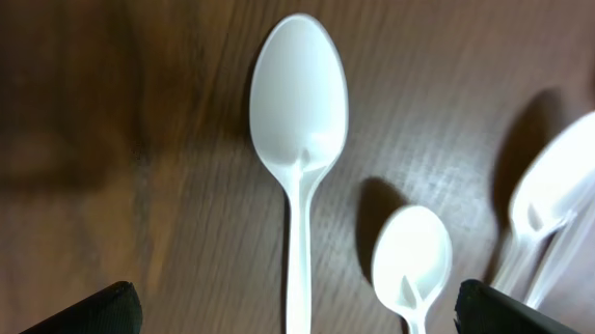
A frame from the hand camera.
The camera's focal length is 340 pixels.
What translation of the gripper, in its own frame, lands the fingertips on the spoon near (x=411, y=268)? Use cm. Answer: 5.7 centimetres right, then 3.1 centimetres down, then 5.8 centimetres forward
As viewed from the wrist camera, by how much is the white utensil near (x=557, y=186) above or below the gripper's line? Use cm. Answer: 0.4 centimetres up
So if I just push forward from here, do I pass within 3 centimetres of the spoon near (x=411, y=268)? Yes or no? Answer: No
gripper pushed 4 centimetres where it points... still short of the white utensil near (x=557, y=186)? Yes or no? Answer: Yes
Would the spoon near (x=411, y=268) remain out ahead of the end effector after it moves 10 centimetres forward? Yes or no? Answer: No
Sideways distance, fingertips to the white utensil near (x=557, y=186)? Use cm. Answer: 12.7 centimetres right
